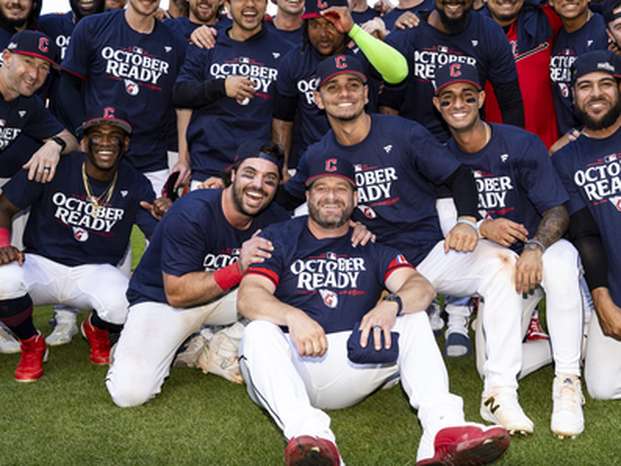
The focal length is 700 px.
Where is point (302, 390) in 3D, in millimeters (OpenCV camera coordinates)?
(-35, 807, 3689)

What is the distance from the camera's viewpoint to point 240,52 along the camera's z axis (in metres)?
5.80

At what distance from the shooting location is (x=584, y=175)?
4432 millimetres

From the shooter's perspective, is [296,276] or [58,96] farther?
[58,96]

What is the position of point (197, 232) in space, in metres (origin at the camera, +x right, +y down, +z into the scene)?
(-0.73, -0.01, 4.72)

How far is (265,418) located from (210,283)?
2.97 ft

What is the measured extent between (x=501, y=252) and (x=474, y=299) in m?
1.83

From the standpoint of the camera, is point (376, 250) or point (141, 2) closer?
point (376, 250)

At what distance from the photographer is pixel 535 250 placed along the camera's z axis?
4188mm

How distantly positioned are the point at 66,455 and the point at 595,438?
2.87 metres

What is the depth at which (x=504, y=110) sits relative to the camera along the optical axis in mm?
5329

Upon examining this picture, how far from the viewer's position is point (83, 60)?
594 cm

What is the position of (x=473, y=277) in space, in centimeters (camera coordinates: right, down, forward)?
(104, 28, 443)

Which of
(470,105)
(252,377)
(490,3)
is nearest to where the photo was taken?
(252,377)

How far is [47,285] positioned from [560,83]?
172 inches

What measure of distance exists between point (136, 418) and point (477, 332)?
2.19 meters

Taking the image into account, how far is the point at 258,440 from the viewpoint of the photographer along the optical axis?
4.07 m

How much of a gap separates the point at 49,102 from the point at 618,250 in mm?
5185

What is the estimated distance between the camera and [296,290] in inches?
166

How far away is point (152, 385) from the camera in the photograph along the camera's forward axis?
4.77 meters

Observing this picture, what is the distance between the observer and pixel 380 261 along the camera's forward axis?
4251 mm

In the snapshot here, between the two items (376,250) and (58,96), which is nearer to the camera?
(376,250)

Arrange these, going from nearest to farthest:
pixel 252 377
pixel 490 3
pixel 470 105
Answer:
pixel 252 377 → pixel 470 105 → pixel 490 3
